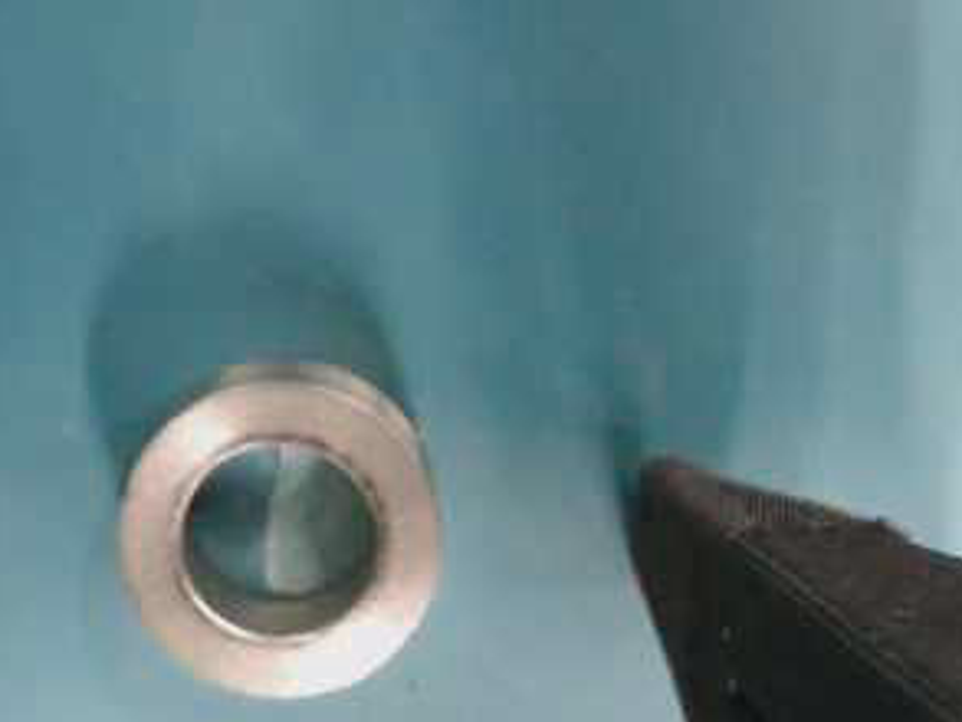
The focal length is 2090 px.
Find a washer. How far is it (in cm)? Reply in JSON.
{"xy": [277, 648], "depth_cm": 14.6}
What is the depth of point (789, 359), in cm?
15.1
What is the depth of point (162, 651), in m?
0.153
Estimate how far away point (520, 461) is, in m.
0.151
